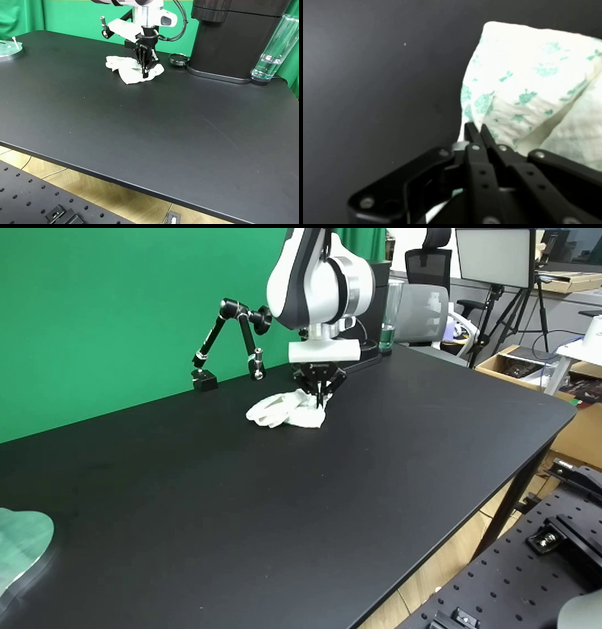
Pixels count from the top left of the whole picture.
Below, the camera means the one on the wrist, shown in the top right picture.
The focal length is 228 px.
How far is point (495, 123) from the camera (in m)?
0.165
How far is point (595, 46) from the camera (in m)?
0.146
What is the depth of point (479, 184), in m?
0.090
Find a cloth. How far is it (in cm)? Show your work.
Location: (530, 71)
Edge pixels: (471, 59), (573, 101)
Size in the image = √((573 − 471)² + (101 − 59)²) = 110 px
Real size ≈ 7.4 cm
Distance from the camera = focal length × real size ÷ size in the image = 228 × 7.4 ÷ 110 = 15.3 cm
